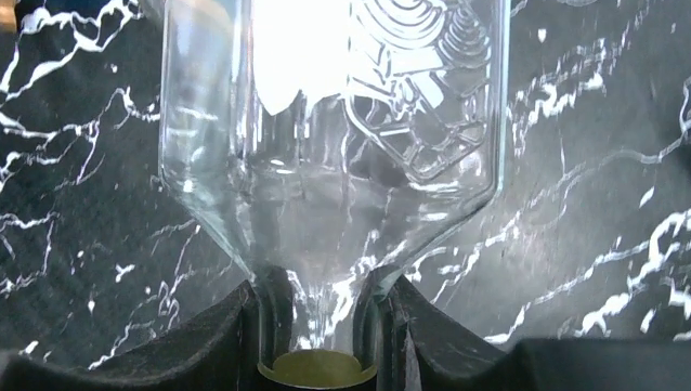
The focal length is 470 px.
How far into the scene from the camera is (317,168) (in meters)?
0.113

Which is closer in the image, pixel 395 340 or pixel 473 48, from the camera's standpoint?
pixel 395 340

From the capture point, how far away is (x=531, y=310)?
263 millimetres

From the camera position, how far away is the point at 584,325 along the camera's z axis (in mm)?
259

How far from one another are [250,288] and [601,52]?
22.4cm

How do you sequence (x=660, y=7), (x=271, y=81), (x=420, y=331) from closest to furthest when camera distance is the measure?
(x=420, y=331) < (x=271, y=81) < (x=660, y=7)

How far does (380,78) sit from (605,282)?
20.8cm

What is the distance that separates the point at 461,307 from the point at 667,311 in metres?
0.112

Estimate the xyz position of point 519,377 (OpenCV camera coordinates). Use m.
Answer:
(0.014, 0.015, 0.038)

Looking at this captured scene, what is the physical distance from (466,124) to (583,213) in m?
0.168

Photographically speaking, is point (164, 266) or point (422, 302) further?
point (164, 266)

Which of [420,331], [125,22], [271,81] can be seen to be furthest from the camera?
[125,22]

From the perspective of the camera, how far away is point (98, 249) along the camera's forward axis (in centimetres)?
30.0

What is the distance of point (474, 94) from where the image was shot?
0.121m

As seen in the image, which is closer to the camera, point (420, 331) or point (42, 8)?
point (420, 331)

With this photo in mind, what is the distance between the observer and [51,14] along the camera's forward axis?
28.8cm

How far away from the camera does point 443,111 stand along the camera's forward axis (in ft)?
0.392

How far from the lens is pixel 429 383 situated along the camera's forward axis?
61 millimetres

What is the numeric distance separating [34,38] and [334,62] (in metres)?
0.264

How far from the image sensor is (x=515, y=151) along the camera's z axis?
0.838ft

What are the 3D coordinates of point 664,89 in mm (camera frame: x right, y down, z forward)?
(165, -55, 241)

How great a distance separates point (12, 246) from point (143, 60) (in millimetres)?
154

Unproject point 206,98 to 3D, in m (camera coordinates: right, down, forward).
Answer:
(-0.035, -0.024, 0.118)
